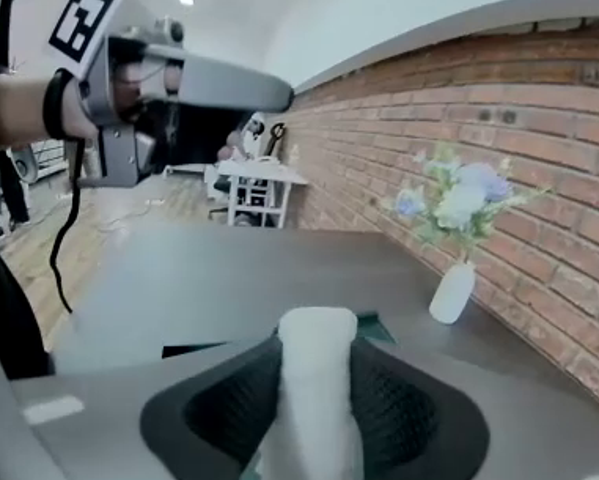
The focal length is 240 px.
Taking depth into account, what's the distance between the spot at pixel (183, 266) and the spot at pixel (312, 147)? Use a full sentence. Answer: The distance from the spot at pixel (183, 266) to the spot at pixel (312, 147) is 1.380 meters.
Distance of the spot at pixel (312, 147) from camera < 2 meters? Return a boolean. Answer: True
The spot at pixel (183, 266) or the spot at pixel (434, 57), farther from camera? Use a full sentence. Answer: Of the spot at pixel (183, 266) and the spot at pixel (434, 57), the one sitting further away is the spot at pixel (434, 57).
Range to the spot at pixel (352, 200)? Use a full sentence. Answer: Along the camera's viewing axis, the spot at pixel (352, 200) is 1.052 meters out.
please estimate depth for the spot at pixel (263, 11)
Use a full sentence. Answer: Relative to the camera, the spot at pixel (263, 11) sits at a depth of 2.822 meters.
How much distance separates the camera from the spot at pixel (459, 106)? Use a full sentence. Answer: From the viewpoint of this photo, the spot at pixel (459, 106) is 0.506 meters away.
What's the depth to the spot at pixel (524, 247)? Use a full sentence. Answer: The camera depth at the spot at pixel (524, 247) is 0.372 meters.
